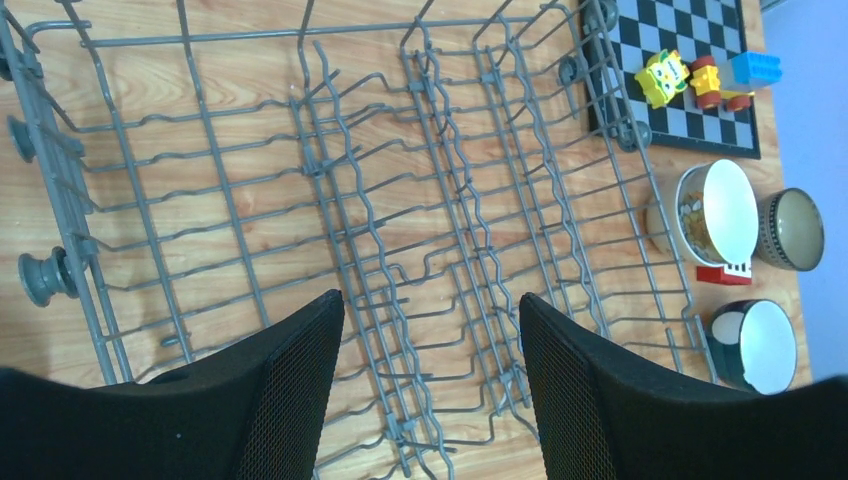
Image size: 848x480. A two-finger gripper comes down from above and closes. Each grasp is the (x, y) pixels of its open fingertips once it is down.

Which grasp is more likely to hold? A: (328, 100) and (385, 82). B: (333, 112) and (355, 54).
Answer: A

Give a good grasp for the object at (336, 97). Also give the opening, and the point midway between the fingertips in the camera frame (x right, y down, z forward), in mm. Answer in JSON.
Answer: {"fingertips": [[322, 101], [390, 81]], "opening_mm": 68, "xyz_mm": [-64, -134, 377]}

